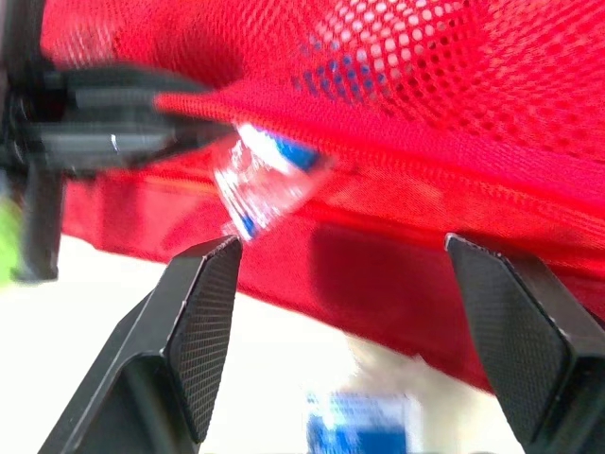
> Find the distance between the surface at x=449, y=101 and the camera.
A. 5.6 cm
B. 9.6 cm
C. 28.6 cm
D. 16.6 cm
B
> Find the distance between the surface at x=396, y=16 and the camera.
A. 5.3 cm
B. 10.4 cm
B
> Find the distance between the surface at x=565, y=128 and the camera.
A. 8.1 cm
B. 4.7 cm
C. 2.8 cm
A
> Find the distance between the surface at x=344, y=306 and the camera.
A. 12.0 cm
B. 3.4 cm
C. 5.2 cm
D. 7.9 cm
A
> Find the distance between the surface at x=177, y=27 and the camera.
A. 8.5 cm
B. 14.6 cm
B
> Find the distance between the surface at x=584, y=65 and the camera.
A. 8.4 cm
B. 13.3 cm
A
